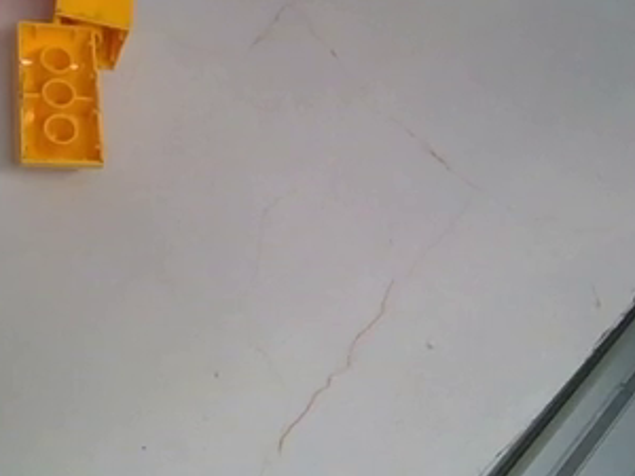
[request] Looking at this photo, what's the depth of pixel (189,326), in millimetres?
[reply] 328
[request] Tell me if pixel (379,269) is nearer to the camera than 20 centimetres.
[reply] no
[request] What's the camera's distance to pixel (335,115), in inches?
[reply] 16
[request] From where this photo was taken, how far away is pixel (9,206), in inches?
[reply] 12
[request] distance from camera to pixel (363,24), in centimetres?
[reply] 44
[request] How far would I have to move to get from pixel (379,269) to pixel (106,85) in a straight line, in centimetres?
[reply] 15
